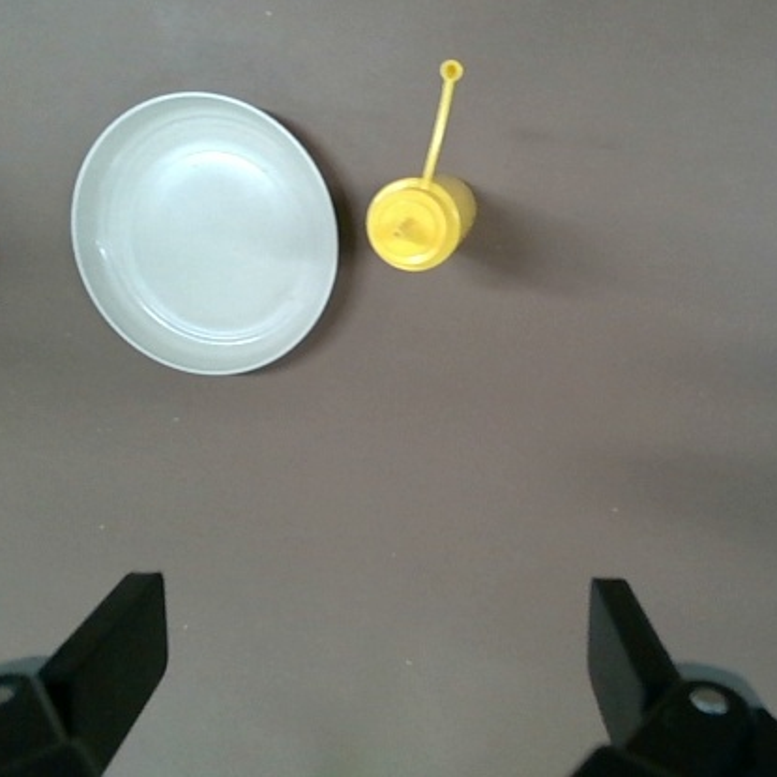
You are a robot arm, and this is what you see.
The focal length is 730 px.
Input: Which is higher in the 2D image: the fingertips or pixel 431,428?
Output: pixel 431,428
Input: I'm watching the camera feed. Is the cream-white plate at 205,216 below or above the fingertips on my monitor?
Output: above
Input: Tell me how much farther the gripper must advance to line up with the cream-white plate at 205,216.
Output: about 37.6cm
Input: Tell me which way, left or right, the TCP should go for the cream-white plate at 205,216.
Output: left
